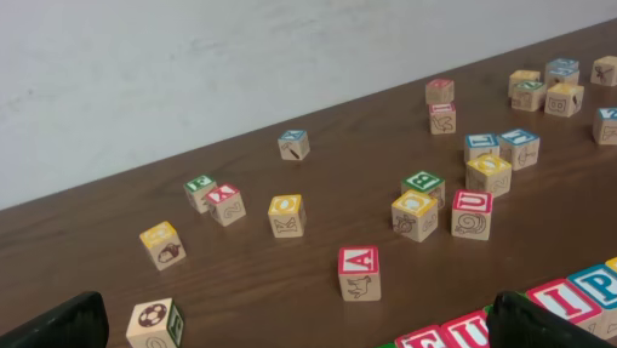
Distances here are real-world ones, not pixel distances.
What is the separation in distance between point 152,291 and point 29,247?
212mm

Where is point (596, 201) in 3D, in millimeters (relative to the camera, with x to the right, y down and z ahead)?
(257, 25, 356)

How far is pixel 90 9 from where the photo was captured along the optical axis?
48.1 centimetres

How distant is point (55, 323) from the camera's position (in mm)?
77

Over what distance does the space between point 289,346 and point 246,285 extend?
0.076 m

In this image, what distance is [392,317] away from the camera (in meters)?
0.289

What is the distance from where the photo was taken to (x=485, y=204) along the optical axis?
331 millimetres

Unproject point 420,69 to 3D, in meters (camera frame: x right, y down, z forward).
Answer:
(0.189, -0.177, 0.675)

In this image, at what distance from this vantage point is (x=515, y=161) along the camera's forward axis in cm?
41.0

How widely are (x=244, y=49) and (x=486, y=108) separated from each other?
0.350 m

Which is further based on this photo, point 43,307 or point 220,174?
point 220,174

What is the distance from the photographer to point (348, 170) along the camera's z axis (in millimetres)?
474

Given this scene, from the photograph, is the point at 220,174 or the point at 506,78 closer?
the point at 220,174

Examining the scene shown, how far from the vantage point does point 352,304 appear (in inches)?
12.00

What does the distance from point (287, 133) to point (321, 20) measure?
0.195m

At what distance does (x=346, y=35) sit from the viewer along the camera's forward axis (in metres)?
0.607

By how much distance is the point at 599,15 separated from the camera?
75.2 cm

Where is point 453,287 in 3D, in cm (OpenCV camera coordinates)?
(11.1, 8.7, 30.3)

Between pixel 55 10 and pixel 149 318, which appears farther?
pixel 55 10

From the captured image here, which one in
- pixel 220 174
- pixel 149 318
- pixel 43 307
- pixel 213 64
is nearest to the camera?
pixel 149 318

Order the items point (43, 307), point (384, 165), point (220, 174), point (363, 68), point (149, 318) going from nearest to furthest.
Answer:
point (149, 318) < point (43, 307) < point (384, 165) < point (220, 174) < point (363, 68)

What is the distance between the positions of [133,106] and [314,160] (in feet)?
0.885

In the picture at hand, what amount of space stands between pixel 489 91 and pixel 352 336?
45.9 cm
